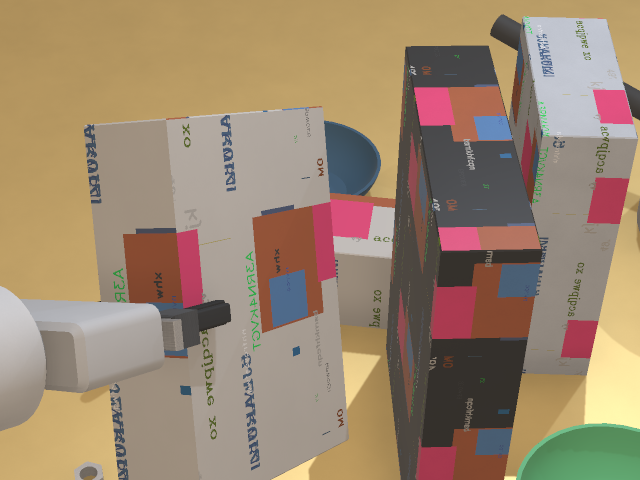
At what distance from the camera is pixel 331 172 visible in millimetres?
1150

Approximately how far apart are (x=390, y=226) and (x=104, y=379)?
1.414 feet

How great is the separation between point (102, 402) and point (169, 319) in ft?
1.120

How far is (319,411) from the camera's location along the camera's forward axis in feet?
2.540

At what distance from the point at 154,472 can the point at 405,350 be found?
219mm

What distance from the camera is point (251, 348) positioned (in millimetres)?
714

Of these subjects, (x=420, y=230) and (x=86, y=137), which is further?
(x=420, y=230)

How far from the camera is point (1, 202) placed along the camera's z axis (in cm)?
111.9

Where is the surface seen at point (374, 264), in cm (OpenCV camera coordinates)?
(4.1, 1.9, 96.0)

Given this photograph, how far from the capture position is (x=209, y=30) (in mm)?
1341

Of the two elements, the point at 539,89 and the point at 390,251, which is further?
the point at 390,251

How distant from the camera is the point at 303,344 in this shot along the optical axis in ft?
2.492

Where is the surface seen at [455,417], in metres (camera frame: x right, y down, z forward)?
(0.080, 0.105, 0.743)

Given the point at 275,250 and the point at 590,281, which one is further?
the point at 590,281

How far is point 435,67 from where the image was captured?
2.586 ft

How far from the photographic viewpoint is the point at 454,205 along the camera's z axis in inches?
26.98

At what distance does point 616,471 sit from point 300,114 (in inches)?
13.63

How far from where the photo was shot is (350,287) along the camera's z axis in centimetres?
97.9

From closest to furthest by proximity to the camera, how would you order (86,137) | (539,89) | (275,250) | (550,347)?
(86,137), (275,250), (539,89), (550,347)

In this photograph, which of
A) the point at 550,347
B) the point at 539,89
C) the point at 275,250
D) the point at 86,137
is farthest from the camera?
the point at 550,347

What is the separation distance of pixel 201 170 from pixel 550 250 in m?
0.311

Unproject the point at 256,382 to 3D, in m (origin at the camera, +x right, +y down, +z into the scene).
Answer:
(-0.036, 0.081, 0.718)

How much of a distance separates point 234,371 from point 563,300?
314 millimetres
